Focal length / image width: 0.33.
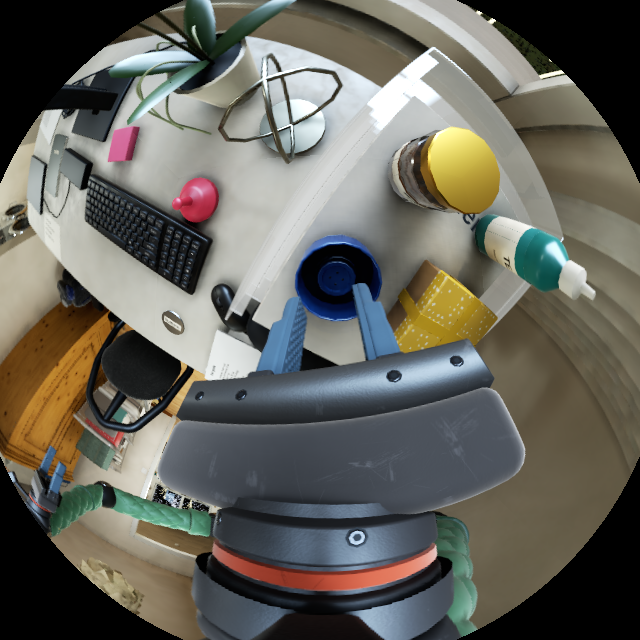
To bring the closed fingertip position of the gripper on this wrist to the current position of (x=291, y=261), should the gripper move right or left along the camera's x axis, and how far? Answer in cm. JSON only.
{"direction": "left", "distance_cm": 3.3}

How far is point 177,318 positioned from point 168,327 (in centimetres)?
5.5

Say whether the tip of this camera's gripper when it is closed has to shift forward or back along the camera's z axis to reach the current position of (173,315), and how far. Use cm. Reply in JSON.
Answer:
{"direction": "forward", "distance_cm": 26.9}

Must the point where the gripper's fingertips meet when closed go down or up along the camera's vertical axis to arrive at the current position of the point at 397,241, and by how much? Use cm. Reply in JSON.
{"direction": "up", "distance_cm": 5.9}

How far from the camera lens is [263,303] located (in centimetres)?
21.8

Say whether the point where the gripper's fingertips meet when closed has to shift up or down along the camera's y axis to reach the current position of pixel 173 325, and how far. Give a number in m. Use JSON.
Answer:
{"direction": "down", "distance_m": 0.027}

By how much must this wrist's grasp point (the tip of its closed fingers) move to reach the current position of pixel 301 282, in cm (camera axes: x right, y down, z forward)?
(-2.3, -2.2, 3.9)

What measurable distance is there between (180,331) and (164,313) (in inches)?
2.46

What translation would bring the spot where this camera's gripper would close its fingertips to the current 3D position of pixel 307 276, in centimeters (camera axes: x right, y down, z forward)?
(-1.8, -2.8, 4.5)

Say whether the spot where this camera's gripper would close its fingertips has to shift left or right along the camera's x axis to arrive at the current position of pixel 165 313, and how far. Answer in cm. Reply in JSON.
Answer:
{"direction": "left", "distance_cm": 38.7}

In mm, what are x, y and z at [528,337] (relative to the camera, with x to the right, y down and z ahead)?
(901, 76, 583)

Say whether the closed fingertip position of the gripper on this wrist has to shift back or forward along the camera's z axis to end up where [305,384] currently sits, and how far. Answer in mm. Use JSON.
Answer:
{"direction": "back", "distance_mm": 88}

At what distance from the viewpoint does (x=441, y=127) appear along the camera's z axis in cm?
10.7

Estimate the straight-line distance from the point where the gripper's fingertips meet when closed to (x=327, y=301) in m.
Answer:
0.060

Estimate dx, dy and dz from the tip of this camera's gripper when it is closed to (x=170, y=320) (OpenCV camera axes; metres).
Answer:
(-0.378, 0.014, 0.278)

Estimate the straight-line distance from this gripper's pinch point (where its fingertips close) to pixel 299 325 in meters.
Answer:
0.032

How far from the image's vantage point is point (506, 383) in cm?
60.2

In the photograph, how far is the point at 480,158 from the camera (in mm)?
67

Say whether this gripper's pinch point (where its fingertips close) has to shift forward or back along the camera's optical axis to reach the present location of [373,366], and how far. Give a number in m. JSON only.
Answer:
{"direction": "back", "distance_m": 0.090}
